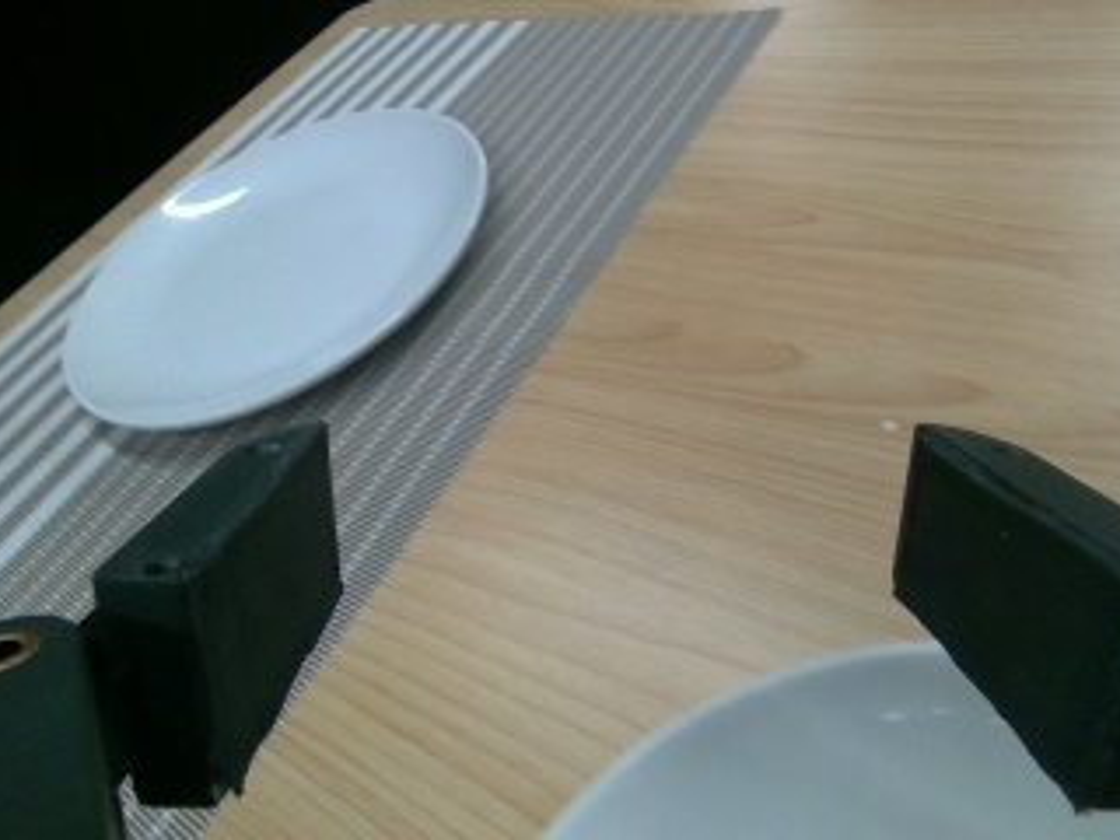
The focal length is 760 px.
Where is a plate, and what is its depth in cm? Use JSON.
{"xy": [292, 253], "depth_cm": 35.3}
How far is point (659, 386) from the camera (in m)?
0.240
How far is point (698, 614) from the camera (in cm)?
19.0
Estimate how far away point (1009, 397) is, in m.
0.202
